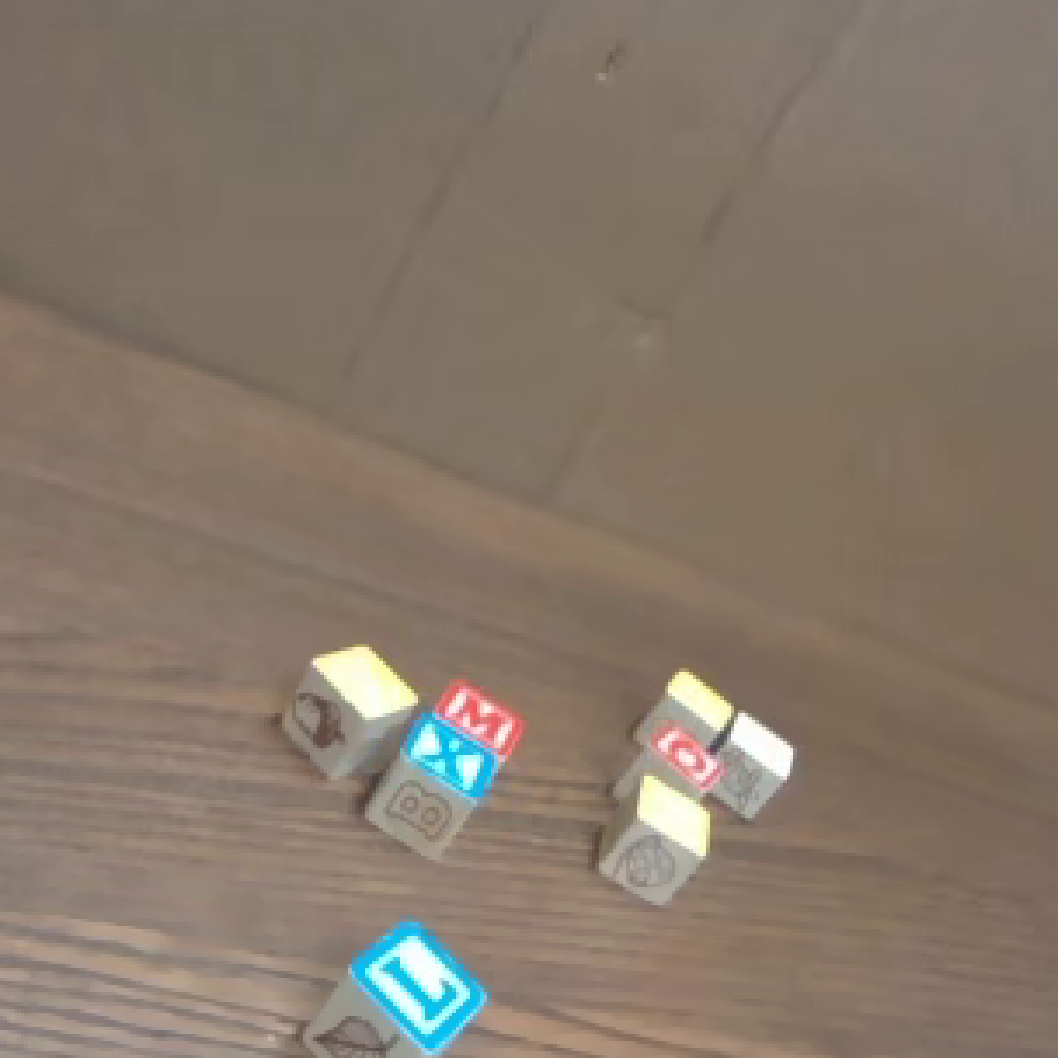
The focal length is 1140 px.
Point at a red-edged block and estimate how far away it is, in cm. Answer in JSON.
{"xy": [471, 711], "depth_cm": 40.4}
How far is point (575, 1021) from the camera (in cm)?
35.2
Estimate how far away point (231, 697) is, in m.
0.392
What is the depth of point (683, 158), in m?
0.591
